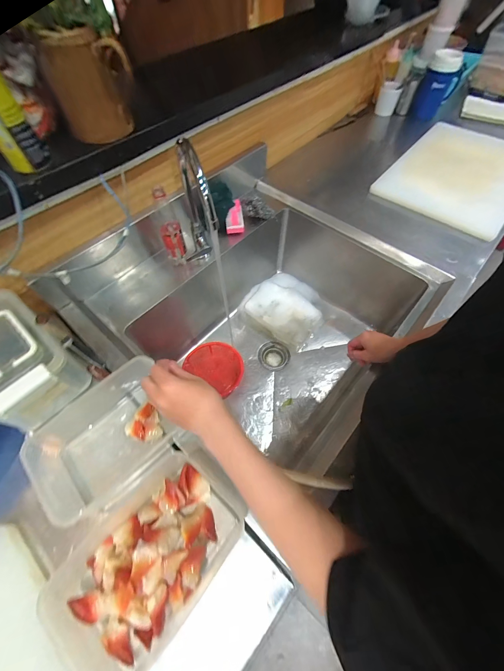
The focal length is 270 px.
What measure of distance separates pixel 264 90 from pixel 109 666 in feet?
3.874

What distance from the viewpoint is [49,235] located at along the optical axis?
0.599 metres

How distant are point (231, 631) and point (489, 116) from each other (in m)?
1.903

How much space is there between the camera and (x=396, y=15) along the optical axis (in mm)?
1022

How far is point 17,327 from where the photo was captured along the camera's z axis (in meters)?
0.508

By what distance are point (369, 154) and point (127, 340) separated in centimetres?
146.9

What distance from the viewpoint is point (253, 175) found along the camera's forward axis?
921 millimetres

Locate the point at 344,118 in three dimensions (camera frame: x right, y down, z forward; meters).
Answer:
(0.400, -0.940, 1.161)

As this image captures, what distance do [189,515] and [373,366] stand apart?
1.543 feet

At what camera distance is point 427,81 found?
1100 millimetres

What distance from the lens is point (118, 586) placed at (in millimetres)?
356

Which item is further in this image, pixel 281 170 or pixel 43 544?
pixel 281 170

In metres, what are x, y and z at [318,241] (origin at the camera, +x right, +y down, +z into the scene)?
(0.261, -0.370, 1.049)

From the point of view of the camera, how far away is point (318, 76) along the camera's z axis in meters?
0.891

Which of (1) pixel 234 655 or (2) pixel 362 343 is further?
(2) pixel 362 343

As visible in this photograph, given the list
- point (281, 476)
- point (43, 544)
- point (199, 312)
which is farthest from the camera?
point (199, 312)

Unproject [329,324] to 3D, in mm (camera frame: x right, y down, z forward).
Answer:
(294, -43, 1017)

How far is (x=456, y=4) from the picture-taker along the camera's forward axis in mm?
983

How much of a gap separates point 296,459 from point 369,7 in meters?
1.468

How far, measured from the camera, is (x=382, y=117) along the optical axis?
4.109ft

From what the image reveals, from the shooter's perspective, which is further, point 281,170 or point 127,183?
point 281,170

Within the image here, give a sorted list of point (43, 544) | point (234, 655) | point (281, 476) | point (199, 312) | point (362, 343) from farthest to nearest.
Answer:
point (199, 312) → point (362, 343) → point (43, 544) → point (234, 655) → point (281, 476)

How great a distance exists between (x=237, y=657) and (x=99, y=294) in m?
0.769
